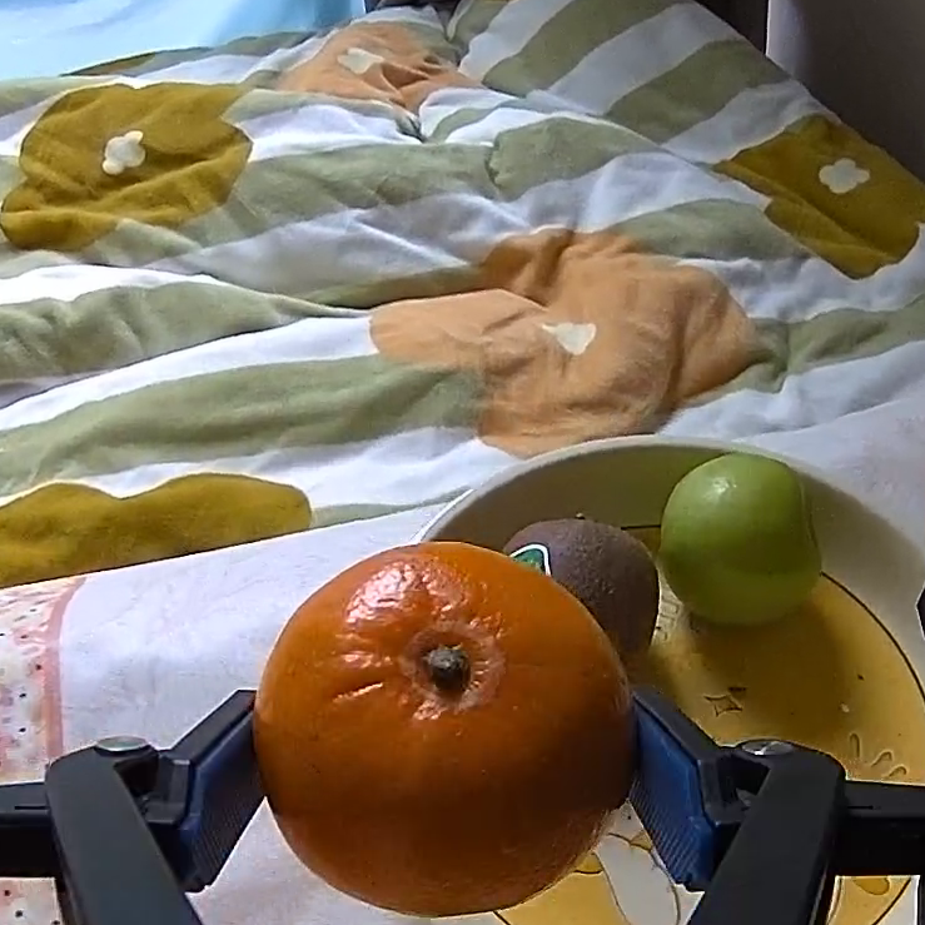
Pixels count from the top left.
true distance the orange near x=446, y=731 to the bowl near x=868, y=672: 213 mm
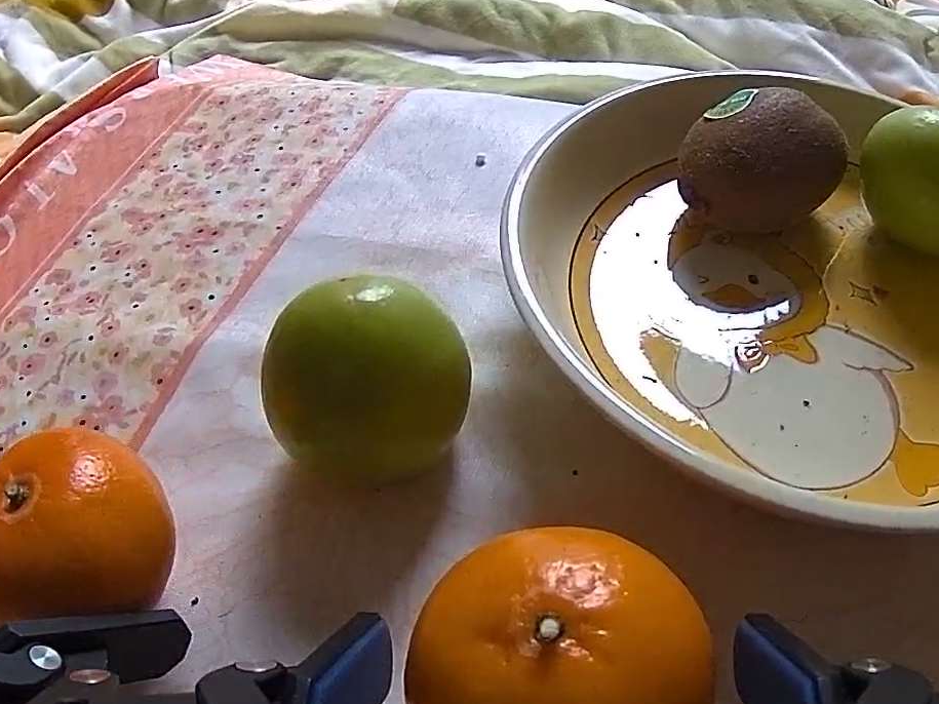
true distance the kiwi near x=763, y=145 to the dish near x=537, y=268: 82 mm
